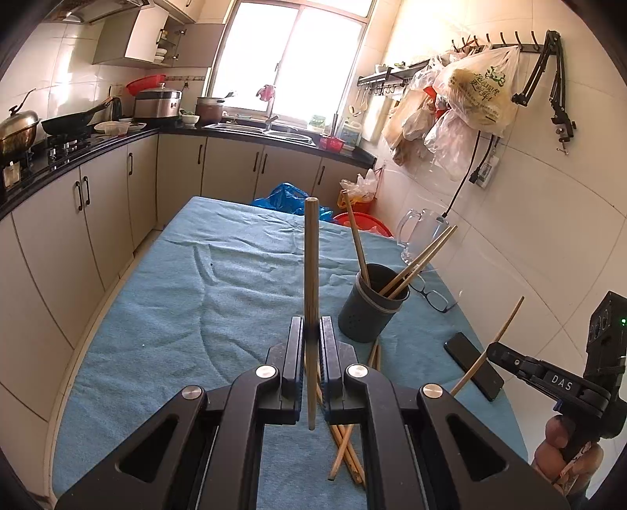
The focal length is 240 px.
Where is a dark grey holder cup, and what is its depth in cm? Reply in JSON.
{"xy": [366, 312], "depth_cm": 32.7}
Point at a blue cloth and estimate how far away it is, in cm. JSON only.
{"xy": [214, 293], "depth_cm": 35.1}
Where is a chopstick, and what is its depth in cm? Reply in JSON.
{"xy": [477, 363], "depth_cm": 18.5}
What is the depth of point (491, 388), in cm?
31.3
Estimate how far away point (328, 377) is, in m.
0.073
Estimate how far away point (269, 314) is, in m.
0.354
